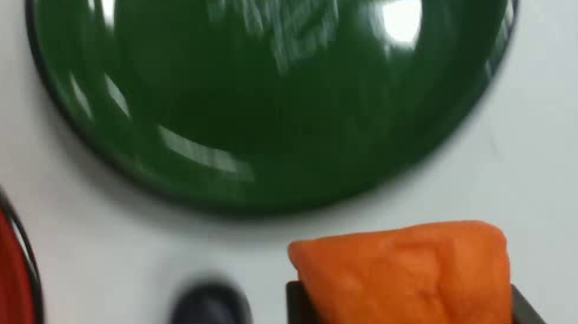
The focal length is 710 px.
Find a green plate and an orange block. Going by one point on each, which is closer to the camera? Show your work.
Green plate: pixel (257, 61), depth ≈ 35.0 cm
Orange block: pixel (412, 302), depth ≈ 14.9 cm
Comparison: 14.9 < 35.0
Closer to the camera: orange block
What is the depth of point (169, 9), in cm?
35.6
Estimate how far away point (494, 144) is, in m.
0.345
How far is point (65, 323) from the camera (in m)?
0.341
